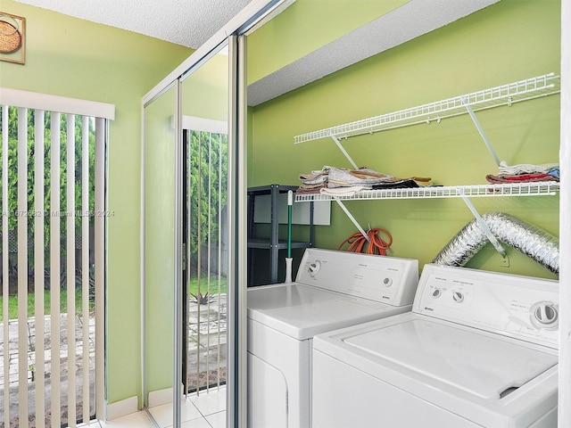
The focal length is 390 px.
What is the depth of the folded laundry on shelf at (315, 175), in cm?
219.7
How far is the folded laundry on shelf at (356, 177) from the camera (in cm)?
196.0
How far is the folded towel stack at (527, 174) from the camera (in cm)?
135.9
